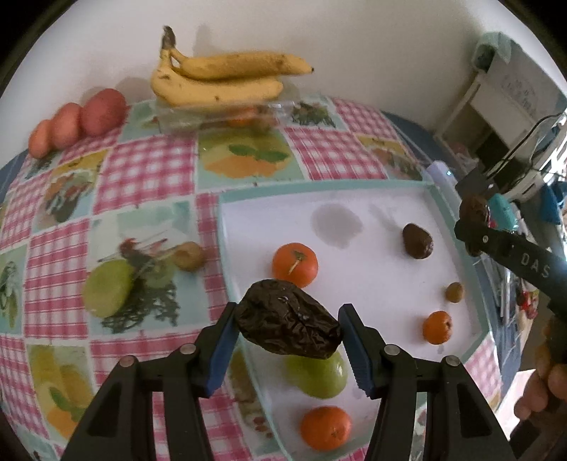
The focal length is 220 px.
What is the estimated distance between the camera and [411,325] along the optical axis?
191 mm

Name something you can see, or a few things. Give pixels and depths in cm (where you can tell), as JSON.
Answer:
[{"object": "clear container", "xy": [226, 115]}, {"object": "small brown fruit", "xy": [189, 256], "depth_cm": 15.4}, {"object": "white tray", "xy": [318, 184], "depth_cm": 19.8}, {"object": "green fruit", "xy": [317, 375], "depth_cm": 12.4}, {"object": "green pear", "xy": [106, 292], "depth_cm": 11.8}]

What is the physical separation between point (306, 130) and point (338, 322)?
11.11 inches

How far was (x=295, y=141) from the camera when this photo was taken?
26.2 centimetres

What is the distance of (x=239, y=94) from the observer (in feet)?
0.647

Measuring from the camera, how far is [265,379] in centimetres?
14.5

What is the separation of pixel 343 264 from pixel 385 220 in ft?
0.281

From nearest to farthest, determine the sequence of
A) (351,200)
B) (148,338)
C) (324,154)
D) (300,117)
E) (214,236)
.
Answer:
(148,338)
(214,236)
(351,200)
(324,154)
(300,117)

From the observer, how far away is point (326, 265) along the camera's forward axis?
7.67 inches

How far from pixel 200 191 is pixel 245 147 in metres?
0.084

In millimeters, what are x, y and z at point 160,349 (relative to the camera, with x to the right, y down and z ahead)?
(-99, 79, 137)

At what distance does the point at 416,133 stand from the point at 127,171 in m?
0.577

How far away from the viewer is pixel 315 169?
0.240 meters

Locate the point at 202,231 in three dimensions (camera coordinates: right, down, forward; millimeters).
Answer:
(-76, -16, 185)

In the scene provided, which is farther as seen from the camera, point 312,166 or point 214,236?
point 312,166

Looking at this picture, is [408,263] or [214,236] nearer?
[214,236]

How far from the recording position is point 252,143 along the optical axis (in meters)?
0.243

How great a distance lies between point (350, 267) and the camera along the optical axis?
200 millimetres
